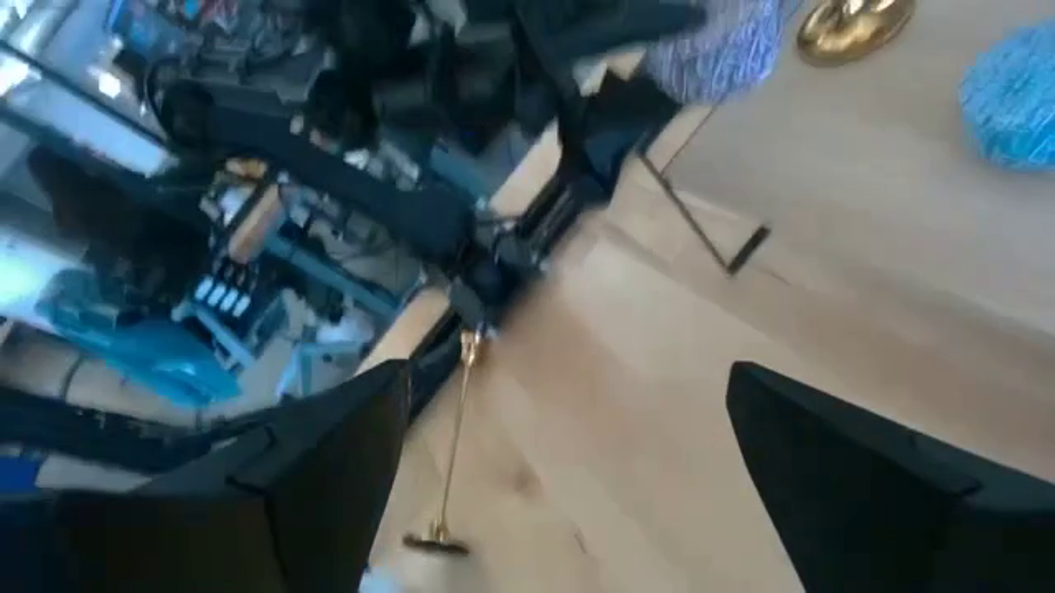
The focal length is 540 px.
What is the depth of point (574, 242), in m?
0.658
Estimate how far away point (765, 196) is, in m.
0.334
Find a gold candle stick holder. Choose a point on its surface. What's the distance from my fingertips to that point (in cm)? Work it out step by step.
Where the fingertips would meet: at (577, 384), depth ≈ 10.9 cm
Gold candle stick holder: at (851, 25), depth ≈ 34.4 cm
Forward = object depth - fingertip depth = 34.4 - 10.9 = 23.5 cm
Right of the fingertips ≈ 20.1 cm
Down from the fingertips ≈ -19.2 cm
Straight-line distance = √(forward² + right² + down²) = √(23.5² + 20.1² + (-19.2)²) = 36.4 cm
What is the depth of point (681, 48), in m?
0.270
